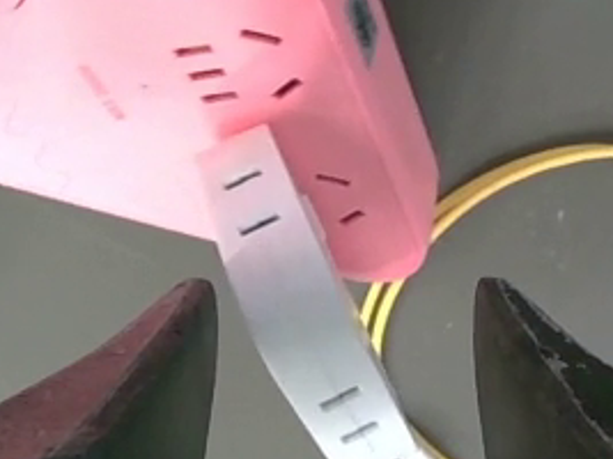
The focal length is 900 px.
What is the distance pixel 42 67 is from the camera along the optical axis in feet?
0.590

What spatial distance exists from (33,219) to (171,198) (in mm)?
76

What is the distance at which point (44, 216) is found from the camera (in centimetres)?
26.1

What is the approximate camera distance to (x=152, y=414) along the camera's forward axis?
104mm

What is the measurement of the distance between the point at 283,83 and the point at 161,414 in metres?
0.080

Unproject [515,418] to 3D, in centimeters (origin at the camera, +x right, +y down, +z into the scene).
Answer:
(2.5, 2.3, 10.9)

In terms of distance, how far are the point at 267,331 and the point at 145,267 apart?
109 millimetres

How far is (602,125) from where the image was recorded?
0.759 ft

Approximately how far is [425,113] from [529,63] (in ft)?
0.098

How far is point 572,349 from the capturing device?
11.0cm

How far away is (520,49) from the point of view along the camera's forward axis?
0.225 meters

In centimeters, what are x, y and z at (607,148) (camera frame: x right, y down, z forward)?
(8.0, -2.2, 23.2)

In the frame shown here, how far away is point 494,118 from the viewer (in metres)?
0.234

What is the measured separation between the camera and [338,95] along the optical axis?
0.170 meters

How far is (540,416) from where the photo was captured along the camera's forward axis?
3.71 inches

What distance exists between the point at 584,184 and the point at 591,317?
42 millimetres

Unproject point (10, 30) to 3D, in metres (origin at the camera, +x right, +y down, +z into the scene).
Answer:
(-0.056, -0.038, 0.174)
